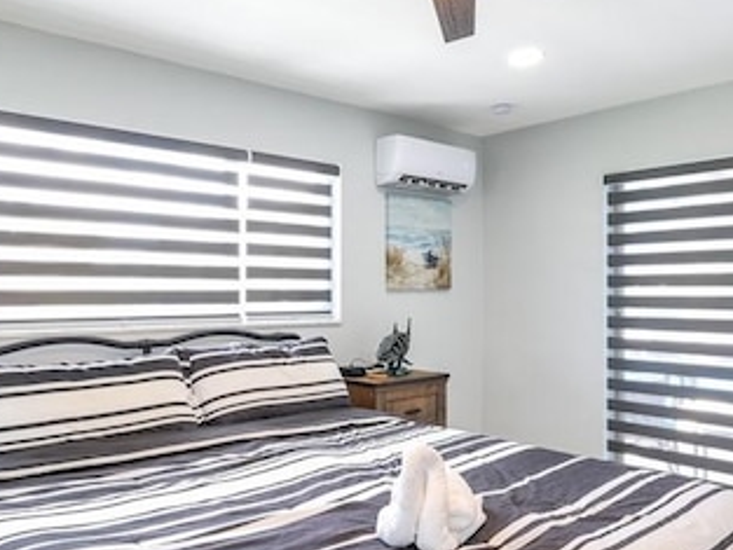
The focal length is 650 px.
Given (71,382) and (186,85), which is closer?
(71,382)

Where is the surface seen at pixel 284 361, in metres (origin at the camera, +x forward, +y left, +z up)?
(3.23, 0.43, -0.43)

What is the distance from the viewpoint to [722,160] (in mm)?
4176

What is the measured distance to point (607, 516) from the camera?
6.65 feet

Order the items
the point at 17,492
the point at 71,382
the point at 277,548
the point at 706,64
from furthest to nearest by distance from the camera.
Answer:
the point at 706,64 → the point at 71,382 → the point at 17,492 → the point at 277,548

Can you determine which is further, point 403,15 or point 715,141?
point 715,141

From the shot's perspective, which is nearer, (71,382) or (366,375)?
(71,382)

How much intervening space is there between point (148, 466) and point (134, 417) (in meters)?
0.34

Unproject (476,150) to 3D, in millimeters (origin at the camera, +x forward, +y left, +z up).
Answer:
(5226, -799, 964)

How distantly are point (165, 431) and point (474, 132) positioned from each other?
346cm

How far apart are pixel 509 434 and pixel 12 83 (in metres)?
4.07

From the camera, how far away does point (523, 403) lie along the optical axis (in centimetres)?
501

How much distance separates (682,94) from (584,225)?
97 centimetres

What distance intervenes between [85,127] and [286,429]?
1.70m

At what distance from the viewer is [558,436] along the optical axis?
191 inches

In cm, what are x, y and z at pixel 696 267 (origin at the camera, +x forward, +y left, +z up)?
(432, -193, 5)

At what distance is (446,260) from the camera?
4899 mm

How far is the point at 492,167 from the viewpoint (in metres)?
5.21

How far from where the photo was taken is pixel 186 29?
2893 millimetres

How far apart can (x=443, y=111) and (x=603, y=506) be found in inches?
118

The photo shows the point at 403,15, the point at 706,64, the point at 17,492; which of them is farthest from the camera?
the point at 706,64

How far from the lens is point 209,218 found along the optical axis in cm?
349

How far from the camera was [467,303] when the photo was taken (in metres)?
5.13
